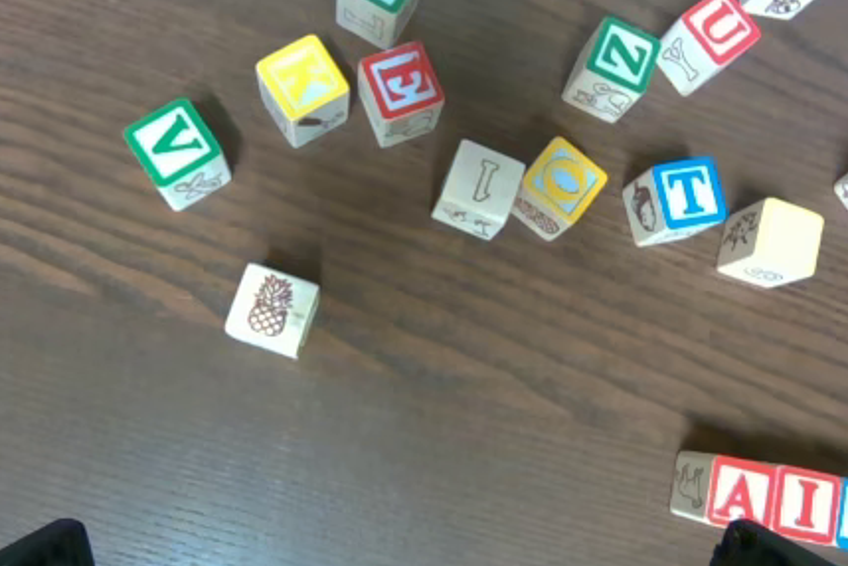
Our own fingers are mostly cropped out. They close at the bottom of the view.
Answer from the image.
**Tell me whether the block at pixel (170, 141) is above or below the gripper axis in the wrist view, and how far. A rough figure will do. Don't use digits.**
up one inch

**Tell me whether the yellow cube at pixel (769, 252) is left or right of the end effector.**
right

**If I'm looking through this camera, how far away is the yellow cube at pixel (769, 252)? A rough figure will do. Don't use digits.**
eleven inches

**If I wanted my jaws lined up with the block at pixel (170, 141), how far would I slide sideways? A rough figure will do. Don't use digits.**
left four inches

